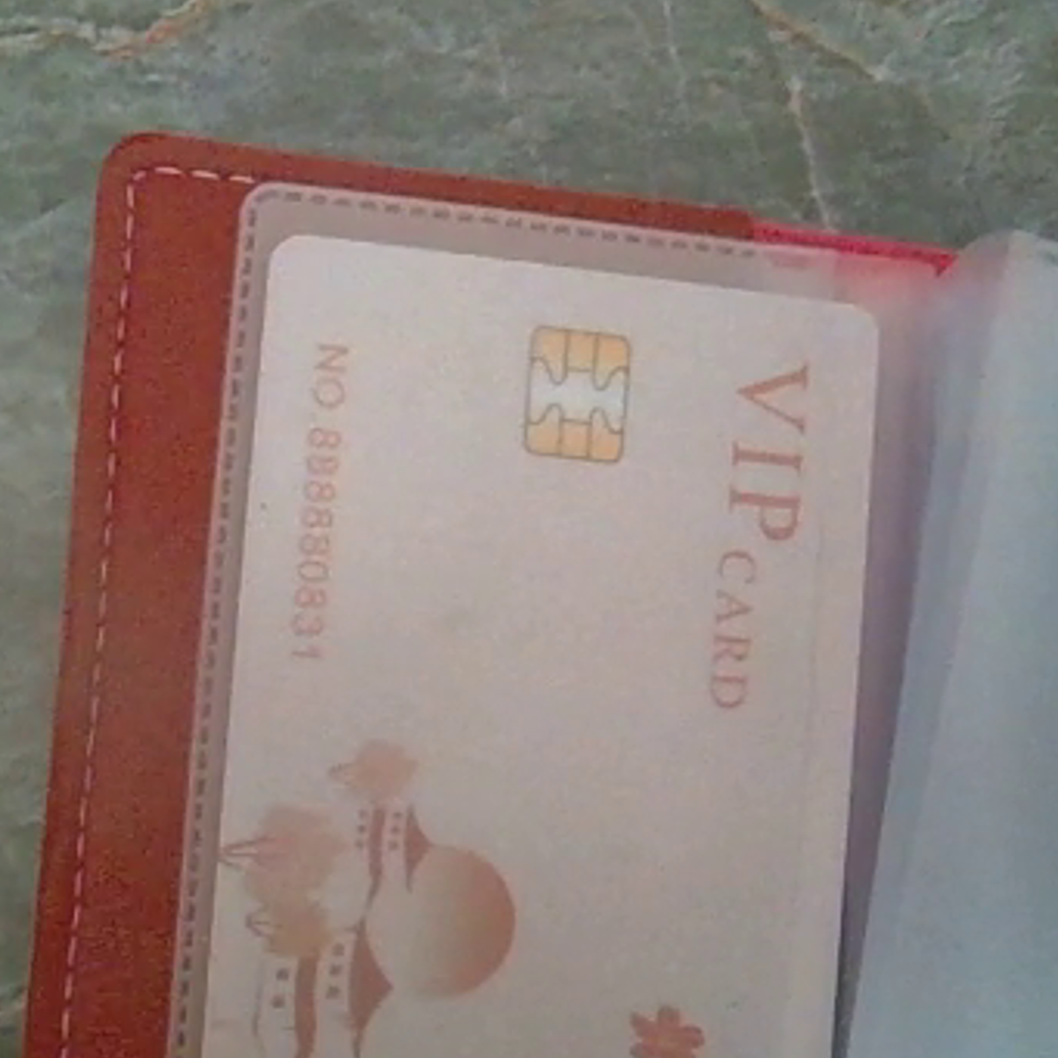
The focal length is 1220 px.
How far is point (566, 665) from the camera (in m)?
0.103
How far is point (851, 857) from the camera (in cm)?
10.5
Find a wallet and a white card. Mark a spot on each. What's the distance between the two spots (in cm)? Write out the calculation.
Wallet: at (656, 808), depth ≈ 10.4 cm
White card: at (516, 954), depth ≈ 10.2 cm
Difference across the image ≈ 1.7 cm
Depth difference = 10.4 - 10.2 = 0.2 cm
Total distance = √(difference across the image² + depth difference²) = √(1.7² + 0.2²) = 1.7 cm
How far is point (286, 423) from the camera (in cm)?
10.3
